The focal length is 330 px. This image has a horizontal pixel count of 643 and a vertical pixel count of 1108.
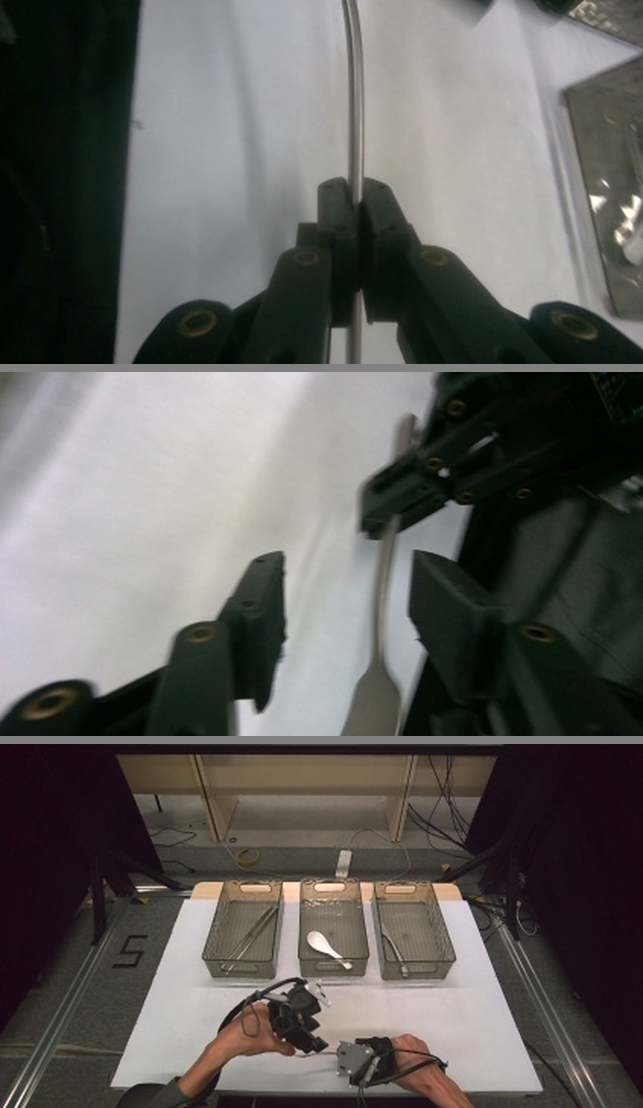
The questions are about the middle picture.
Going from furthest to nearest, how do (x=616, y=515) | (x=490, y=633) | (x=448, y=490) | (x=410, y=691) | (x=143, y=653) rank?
(x=616, y=515) → (x=410, y=691) → (x=143, y=653) → (x=448, y=490) → (x=490, y=633)

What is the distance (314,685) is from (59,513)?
157 mm

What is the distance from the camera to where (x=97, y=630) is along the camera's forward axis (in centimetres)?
16.1

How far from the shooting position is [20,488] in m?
0.164

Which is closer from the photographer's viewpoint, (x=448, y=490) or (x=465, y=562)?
(x=448, y=490)

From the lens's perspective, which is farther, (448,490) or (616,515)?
(616,515)

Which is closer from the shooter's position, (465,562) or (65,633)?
(65,633)

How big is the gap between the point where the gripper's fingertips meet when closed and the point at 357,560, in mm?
75

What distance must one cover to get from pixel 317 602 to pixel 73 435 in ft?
0.512

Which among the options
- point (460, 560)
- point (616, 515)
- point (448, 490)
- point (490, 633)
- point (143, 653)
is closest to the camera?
point (490, 633)

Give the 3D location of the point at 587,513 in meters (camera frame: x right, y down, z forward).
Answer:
(0.197, -0.030, 0.241)

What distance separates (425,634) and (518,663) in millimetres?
33

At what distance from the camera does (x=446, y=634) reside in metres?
0.082

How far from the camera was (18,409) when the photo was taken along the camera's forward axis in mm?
168

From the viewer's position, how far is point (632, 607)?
22.5 centimetres

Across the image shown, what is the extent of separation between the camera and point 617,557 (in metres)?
0.234

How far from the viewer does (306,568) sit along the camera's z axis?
0.599 ft

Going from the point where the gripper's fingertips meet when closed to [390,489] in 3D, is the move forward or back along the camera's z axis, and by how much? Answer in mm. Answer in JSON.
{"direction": "forward", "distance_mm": 34}

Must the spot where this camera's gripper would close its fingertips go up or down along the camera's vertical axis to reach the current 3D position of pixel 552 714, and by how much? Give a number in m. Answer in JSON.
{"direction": "down", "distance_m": 0.017}

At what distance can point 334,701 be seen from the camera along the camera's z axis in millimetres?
175

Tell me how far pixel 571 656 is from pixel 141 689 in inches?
3.22

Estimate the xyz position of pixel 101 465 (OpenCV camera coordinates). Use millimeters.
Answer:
(-116, -47, 172)

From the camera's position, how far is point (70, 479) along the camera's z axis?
168mm

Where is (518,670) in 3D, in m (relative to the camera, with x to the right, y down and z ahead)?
(0.037, 0.022, 0.061)

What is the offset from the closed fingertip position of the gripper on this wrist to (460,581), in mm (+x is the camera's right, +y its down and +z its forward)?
(26, 0, -30)

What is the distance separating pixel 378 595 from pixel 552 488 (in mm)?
96

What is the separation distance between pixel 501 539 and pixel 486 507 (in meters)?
0.031
